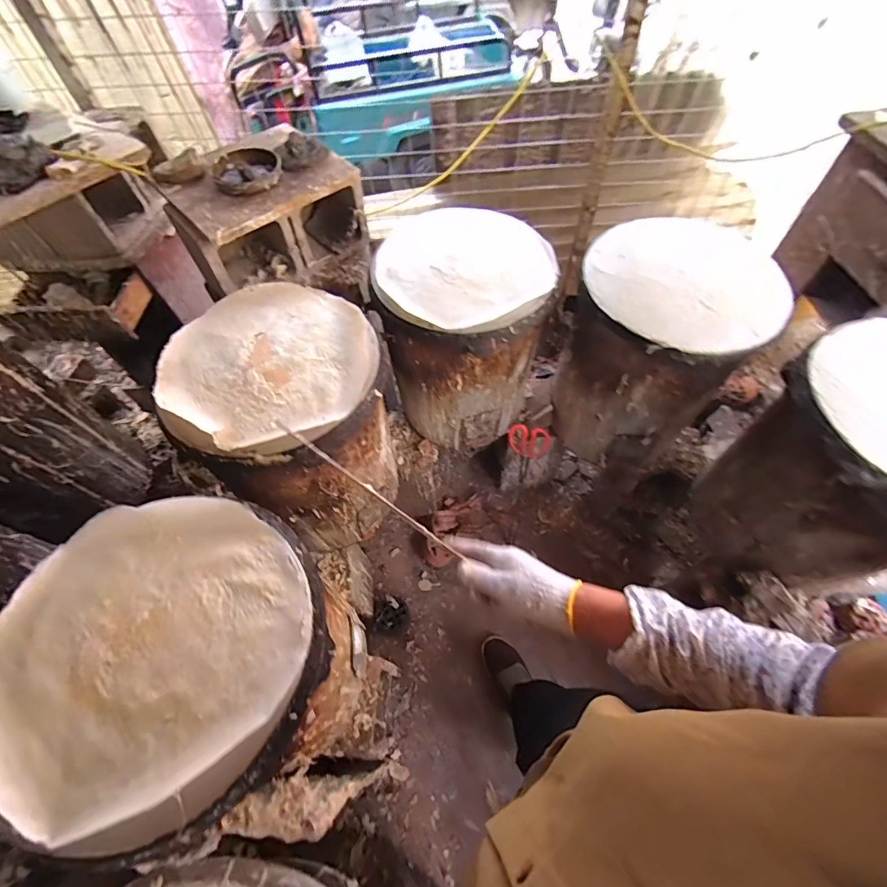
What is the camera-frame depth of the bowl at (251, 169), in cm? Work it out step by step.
Edges: (211, 172), (282, 172)
Real span parallel to the image plane: about 14.9 cm
Span in pixels = 282 - 211 = 71 px
Focal length: about 420 px
Distance = focal length * real span / span in pixels = 420 * 14.9 / 71 = 88.1 cm
